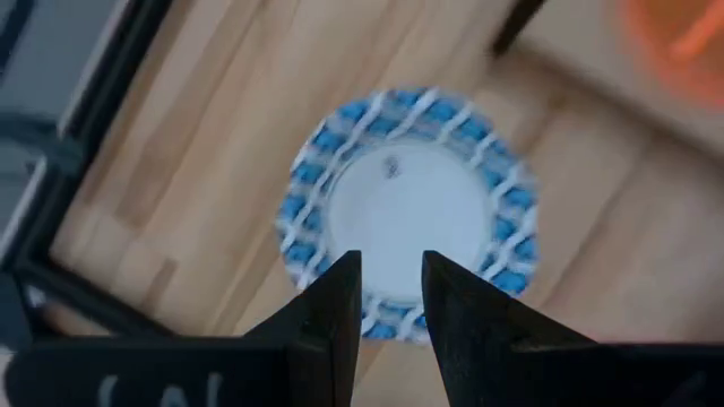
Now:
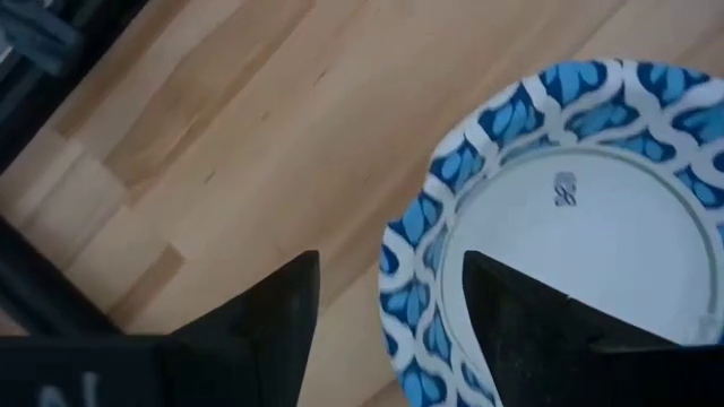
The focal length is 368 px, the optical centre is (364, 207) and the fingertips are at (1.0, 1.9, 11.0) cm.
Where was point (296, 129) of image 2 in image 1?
[223, 170]
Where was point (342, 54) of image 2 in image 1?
[239, 119]
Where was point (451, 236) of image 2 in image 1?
[329, 211]
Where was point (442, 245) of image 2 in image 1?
[320, 218]
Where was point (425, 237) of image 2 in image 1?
[299, 217]
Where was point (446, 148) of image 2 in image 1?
[296, 164]
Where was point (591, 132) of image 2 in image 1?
[383, 134]
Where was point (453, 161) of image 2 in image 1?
[301, 170]
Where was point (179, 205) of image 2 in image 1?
[166, 231]
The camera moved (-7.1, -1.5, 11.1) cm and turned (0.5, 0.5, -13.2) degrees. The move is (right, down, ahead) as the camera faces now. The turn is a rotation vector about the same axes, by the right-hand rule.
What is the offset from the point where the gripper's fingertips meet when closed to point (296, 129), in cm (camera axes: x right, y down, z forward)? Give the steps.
In image 1: (223, 170)
Lens distortion: small
Without the rotation = (223, 170) rotated by (-0.5, -0.5, 13.2) degrees = (231, 141)
Disparity in x = 231 - 296 = -65 px
Pixels from centre = 231 - 364 = -133 px
Depth = (focal length * move right - pixels from centre * move ahead) / disparity = (368 * (-7.1) - (-133) * 11.1) / (-65) = (-2612.8 - (-1476.3)) / (-65) = -1136.5 / (-65) = 17.5 cm
Right of the camera = (x - centre x) * depth / focal length = (296 - 364) * 17.5 / 368 = -3.2 cm
Down from the camera = (y - centre y) * depth / focal length = (129 - 207) * 17.5 / 368 = -3.7 cm
From the fingertips = (right, down, depth) - fingertips = (-3.2, -3.7, 17.5) - (1.0, 1.9, 11.0) = (-4.2, -5.6, 6.5) cm
Between the fingers? no
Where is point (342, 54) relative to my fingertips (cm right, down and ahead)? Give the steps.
In image 1: (239, 119)
Lens distortion: small
Without the rotation = (239, 119) rotated by (-0.5, -0.5, 13.2) degrees = (259, 96)
Disparity in x = 259 - 342 = -83 px
Pixels from centre = 259 - 364 = -105 px
Depth = (focal length * move right - pixels from centre * move ahead) / disparity = (368 * (-7.1) - (-105) * 11.1) / (-83) = (-2612.8 - (-1165.5)) / (-83) = -1447.3 / (-83) = 17.4 cm
Right of the camera = (x - centre x) * depth / focal length = (342 - 364) * 17.4 / 368 = -1.0 cm
Down from the camera = (y - centre y) * depth / focal length = (54 - 207) * 17.4 / 368 = -7.2 cm
From the fingertips = (right, down, depth) - fingertips = (-1.0, -7.2, 17.4) - (1.0, 1.9, 11.0) = (-2.0, -9.1, 6.4) cm
Between the fingers? no
